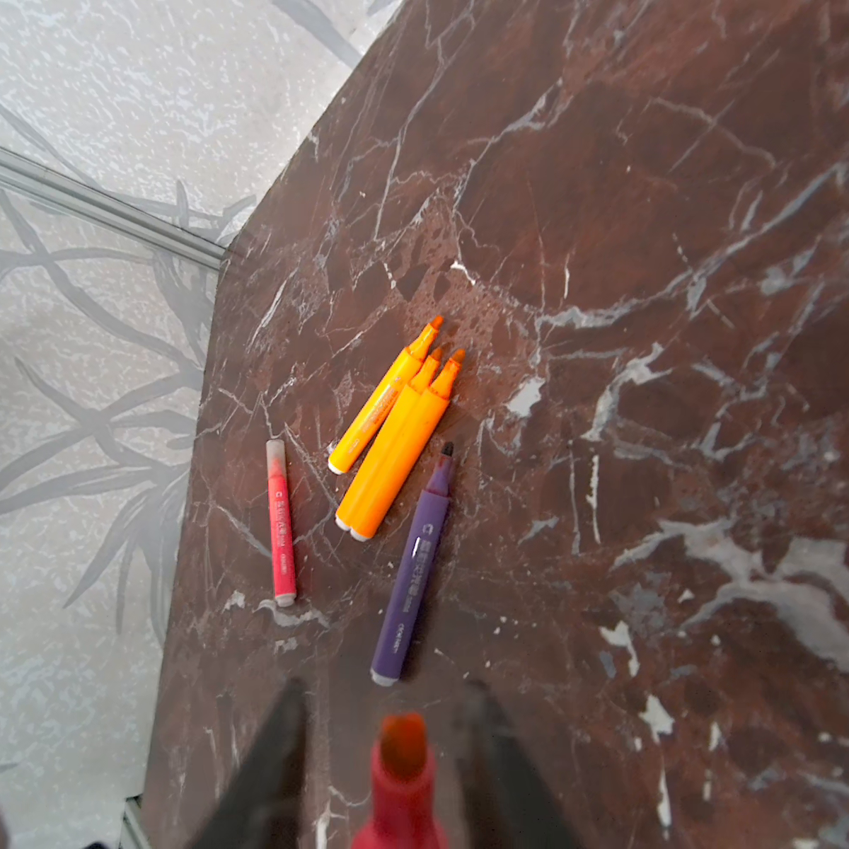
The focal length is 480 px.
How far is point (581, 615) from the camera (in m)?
0.183
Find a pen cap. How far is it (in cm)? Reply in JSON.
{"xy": [275, 443], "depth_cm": 42.0}
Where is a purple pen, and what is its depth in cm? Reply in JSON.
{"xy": [421, 546], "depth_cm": 24.5}
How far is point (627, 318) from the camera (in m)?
0.192
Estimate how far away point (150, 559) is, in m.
0.663
